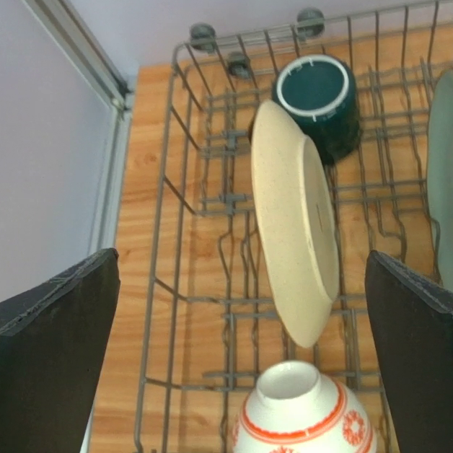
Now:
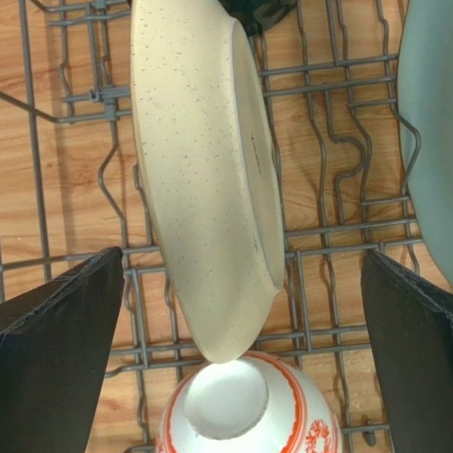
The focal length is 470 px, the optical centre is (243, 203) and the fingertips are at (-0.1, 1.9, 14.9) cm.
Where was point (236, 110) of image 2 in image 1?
[306, 192]
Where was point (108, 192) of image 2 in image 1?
[223, 259]
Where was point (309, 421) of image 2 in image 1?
[347, 408]
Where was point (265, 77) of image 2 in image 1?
[335, 191]
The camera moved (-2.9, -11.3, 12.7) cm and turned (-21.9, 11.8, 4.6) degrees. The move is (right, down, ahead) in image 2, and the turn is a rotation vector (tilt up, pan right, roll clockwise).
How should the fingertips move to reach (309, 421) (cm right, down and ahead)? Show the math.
Match in image 1: (347, 408)
Lens distortion: small
Corrected for the turn = (347, 408) rotated by (21.9, -11.8, -4.6) degrees = (251, 210)
Shift in y = 210 - 421 = -211 px
Pixels from centre = 210 - 203 = 7 px
Depth = (focal length * move down - pixels from centre * move ahead) / shift = (470 * (-11.3) - 7 * 12.7) / (-211) = (-5311 - 88.9) / (-211) = -5399.9 / (-211) = 25.6 cm
Right of the camera = (x - centre x) * depth / focal length = (309 - 243) * 25.6 / 470 = 3.6 cm
Down from the camera = (y - centre y) * depth / focal length = (421 - 203) * 25.6 / 470 = 11.9 cm
Offset = (right, down, depth) - fingertips = (3.6, 11.9, 25.6) - (-0.1, 1.9, 14.9) = (3.7, 10.0, 10.7) cm
Would the fingertips close on that exact spot? no
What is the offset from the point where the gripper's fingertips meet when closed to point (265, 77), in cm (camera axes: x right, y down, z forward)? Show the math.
Match in image 1: (335, 191)
Lens distortion: small
Corrected for the turn = (335, 191) rotated by (21.9, -11.8, -4.6) degrees = (231, -2)
Shift in y = -2 - 77 = -79 px
Pixels from centre = -2 - 203 = -205 px
Depth = (focal length * move down - pixels from centre * move ahead) / shift = (470 * (-11.3) - (-205) * 12.7) / (-79) = (-5311 - (-2603.5)) / (-79) = -2707.5 / (-79) = 34.3 cm
Right of the camera = (x - centre x) * depth / focal length = (265 - 243) * 34.3 / 470 = 1.6 cm
Down from the camera = (y - centre y) * depth / focal length = (77 - 203) * 34.3 / 470 = -9.2 cm
Offset = (right, down, depth) - fingertips = (1.6, -9.2, 34.3) - (-0.1, 1.9, 14.9) = (1.7, -11.1, 19.4) cm
Would the fingertips close on that exact spot? no
